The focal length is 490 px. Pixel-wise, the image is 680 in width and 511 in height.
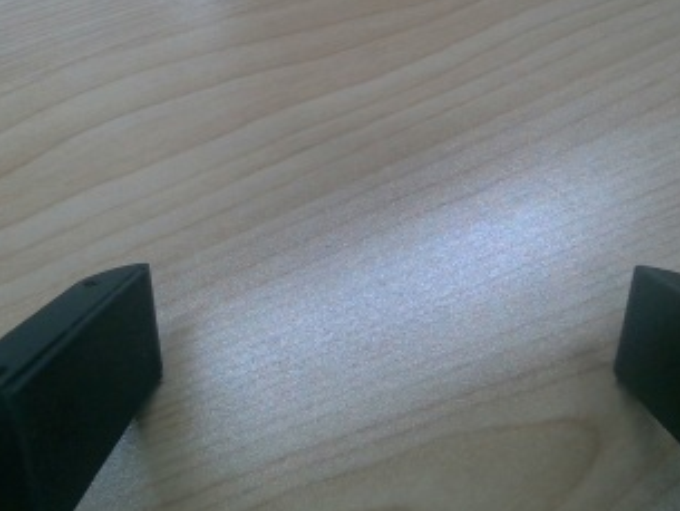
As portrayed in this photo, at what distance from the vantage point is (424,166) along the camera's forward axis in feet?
0.398

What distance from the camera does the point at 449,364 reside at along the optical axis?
10.0 cm

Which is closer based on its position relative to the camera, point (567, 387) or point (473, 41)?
point (567, 387)

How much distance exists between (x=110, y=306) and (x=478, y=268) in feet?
0.247

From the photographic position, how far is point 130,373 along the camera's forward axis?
77 mm

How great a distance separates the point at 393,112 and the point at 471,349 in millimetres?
66

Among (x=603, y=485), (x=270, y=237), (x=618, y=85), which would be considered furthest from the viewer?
(x=618, y=85)

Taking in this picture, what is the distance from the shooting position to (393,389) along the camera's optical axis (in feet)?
0.321

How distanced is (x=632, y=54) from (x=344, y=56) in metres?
0.084

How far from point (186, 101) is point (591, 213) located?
0.108 metres

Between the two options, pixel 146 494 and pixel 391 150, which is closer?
pixel 146 494

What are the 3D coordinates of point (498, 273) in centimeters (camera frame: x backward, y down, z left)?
(-10.9, 0.4, -3.6)

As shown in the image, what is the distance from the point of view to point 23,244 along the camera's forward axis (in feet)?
0.368

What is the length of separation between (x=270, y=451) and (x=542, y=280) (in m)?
0.069

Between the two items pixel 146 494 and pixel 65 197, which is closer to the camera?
pixel 146 494

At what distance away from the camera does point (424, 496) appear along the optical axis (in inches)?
3.52

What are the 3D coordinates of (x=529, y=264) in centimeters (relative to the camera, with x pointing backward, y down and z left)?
(-10.9, 0.2, -4.3)

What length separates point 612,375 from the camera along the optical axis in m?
0.099

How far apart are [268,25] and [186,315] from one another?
0.301ft

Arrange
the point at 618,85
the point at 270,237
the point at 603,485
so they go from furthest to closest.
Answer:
1. the point at 618,85
2. the point at 270,237
3. the point at 603,485

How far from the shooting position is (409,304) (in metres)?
0.106

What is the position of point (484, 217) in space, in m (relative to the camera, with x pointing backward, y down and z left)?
(-0.115, -0.009, -0.035)

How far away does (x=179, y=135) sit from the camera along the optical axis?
0.126 meters
